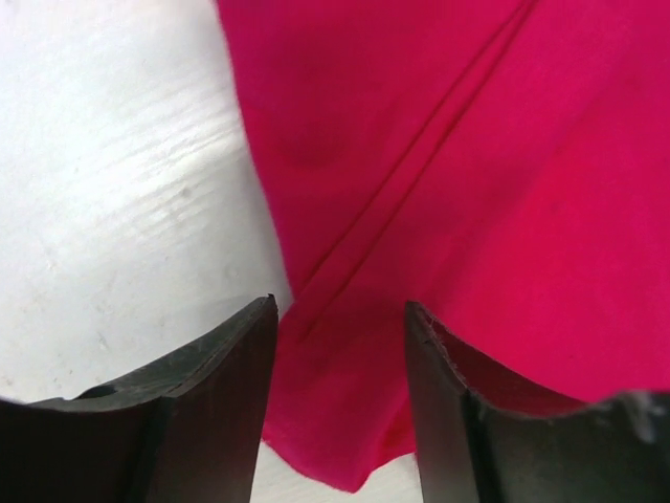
### At what distance from the camera does the spot at 389,37 appear?
(A) 243 mm
(B) 76 mm
(C) 136 mm
(D) 436 mm
C

### Give the depth of the sleeve @ 353,419 relative to the camera.
(A) 92 mm
(B) 165 mm
B

### Find the depth of the spot at 617,97.
(A) 148 mm
(B) 240 mm
A

